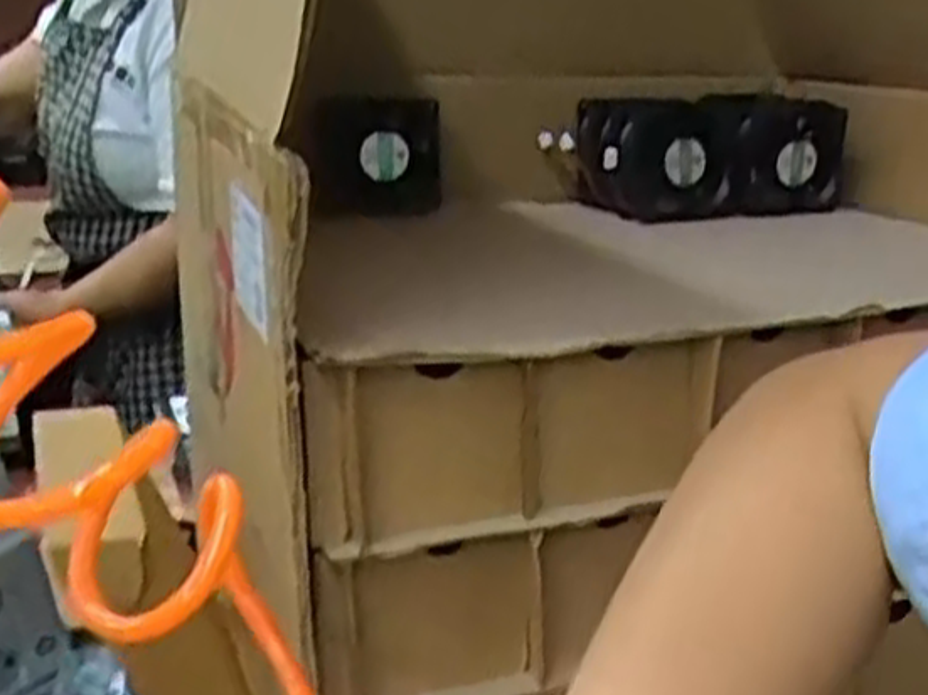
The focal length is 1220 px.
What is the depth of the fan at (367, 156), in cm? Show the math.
Endpoints: (311, 152), (440, 152)
Real span ≈ 7.2 cm
Apparent span = 440 − 311 = 129 px
Distance from the camera = focal length × real span ÷ apparent span = 1220 × 7.2 ÷ 129 = 68.1 cm
